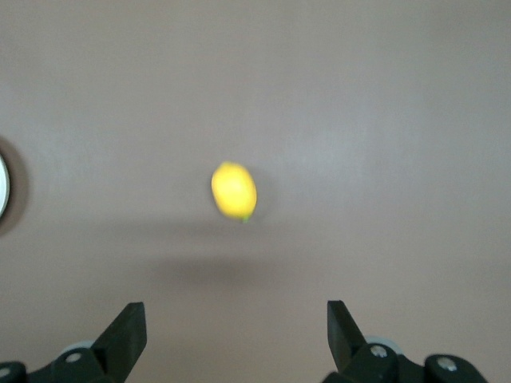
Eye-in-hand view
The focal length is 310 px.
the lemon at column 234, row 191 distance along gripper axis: 26.6 centimeters
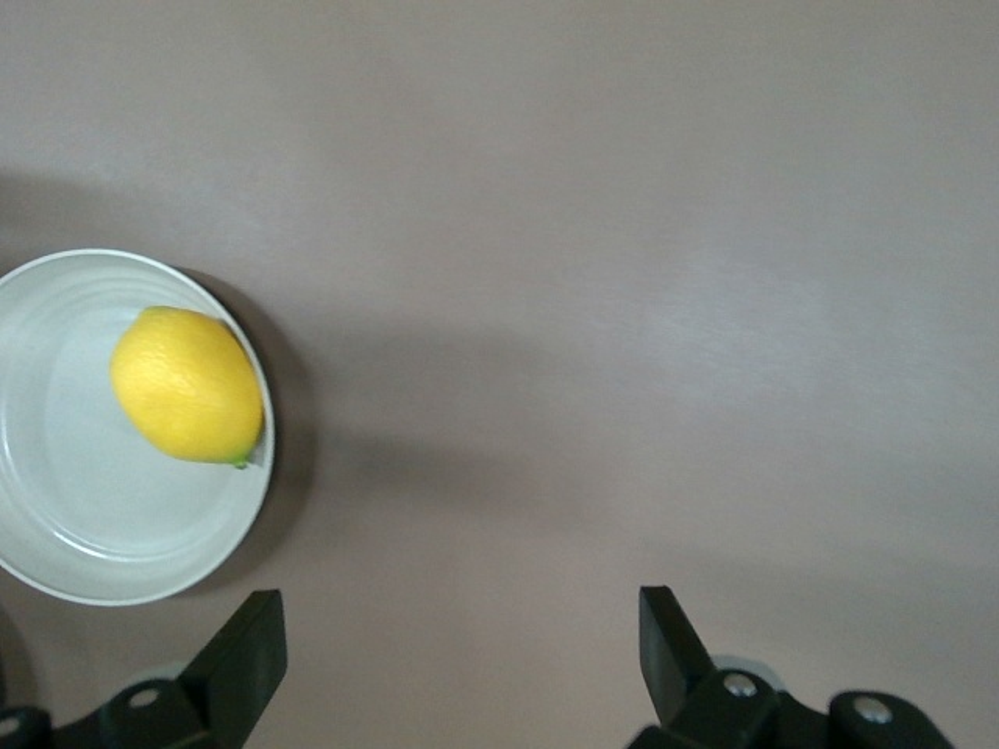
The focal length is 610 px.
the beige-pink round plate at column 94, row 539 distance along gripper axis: 18.4 centimeters
